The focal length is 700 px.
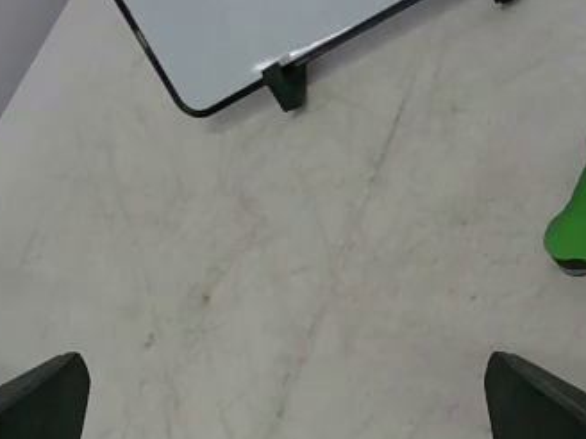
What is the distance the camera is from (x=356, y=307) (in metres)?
0.357

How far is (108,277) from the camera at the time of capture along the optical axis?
20.50 inches

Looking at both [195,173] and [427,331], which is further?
[195,173]

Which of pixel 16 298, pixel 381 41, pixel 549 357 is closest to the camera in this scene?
pixel 549 357

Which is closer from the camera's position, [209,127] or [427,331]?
[427,331]

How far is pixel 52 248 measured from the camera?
1.973ft

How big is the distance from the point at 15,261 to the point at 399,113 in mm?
398

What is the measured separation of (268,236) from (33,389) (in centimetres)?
32.0

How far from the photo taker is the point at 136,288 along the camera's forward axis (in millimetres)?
491

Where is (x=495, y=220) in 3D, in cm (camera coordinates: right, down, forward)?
(9.7, 0.1, 33.2)

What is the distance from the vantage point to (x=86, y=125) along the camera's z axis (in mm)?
690

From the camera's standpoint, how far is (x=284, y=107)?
0.475m

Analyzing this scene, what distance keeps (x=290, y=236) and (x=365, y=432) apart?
5.65 inches

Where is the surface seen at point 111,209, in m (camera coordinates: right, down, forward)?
(-0.150, -0.007, 0.573)

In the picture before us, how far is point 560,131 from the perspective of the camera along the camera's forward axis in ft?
1.105

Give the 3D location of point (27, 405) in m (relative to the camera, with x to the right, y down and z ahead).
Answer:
(-0.045, 0.032, 0.114)

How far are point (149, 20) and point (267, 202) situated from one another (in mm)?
159

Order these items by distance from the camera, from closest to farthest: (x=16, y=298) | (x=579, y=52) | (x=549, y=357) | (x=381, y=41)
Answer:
1. (x=549, y=357)
2. (x=579, y=52)
3. (x=381, y=41)
4. (x=16, y=298)

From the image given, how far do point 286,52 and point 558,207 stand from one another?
23.1 cm

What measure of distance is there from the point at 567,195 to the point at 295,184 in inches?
7.06

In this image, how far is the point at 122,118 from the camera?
0.652 m

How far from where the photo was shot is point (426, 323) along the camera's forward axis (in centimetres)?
32.5

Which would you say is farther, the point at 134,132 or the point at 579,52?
the point at 134,132
